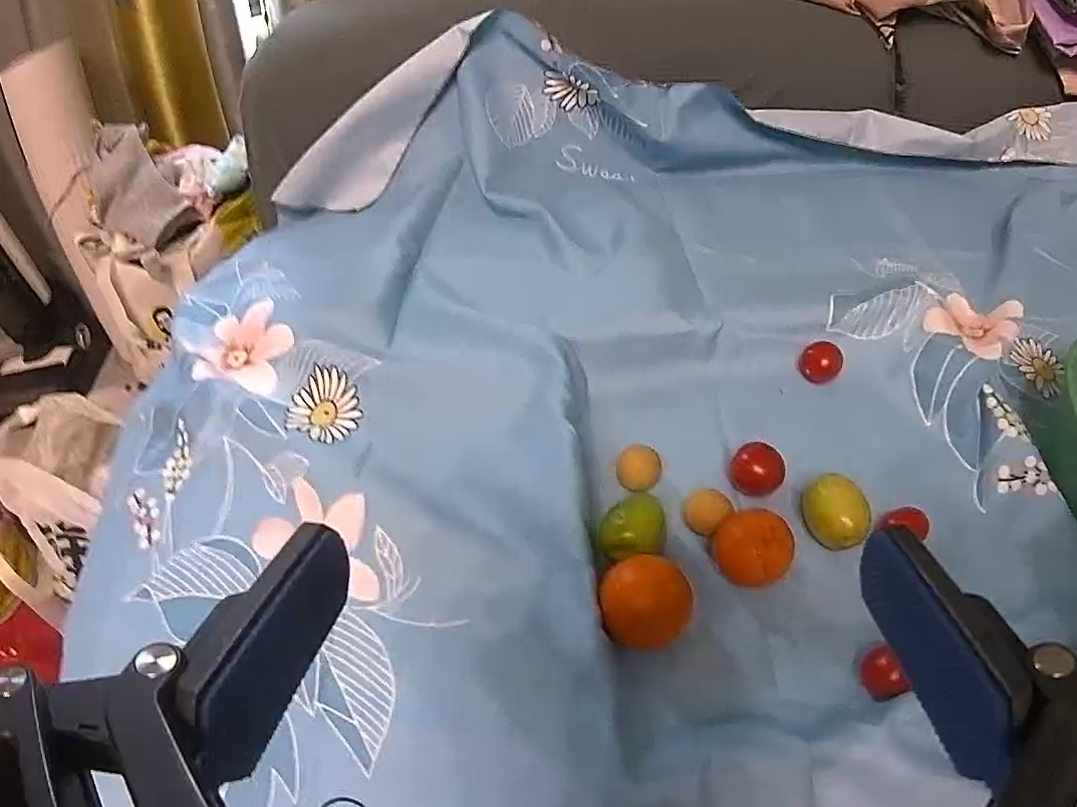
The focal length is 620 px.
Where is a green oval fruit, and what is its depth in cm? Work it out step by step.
Location: (635, 524)
Opposite edges: (597, 533), (664, 520)
Size in pixels = sqrt((664 - 597)^2 + (533 - 520)^2) = 68 px
Physical size: about 3.5 cm
Distance from the camera = focal length * physical size / size in pixels = 620 * 3.5 / 68 = 31.9 cm
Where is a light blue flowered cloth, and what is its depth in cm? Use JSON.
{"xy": [535, 261], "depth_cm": 50.1}
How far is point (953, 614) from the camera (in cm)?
7.6
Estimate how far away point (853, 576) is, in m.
0.302
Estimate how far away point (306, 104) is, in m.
0.561
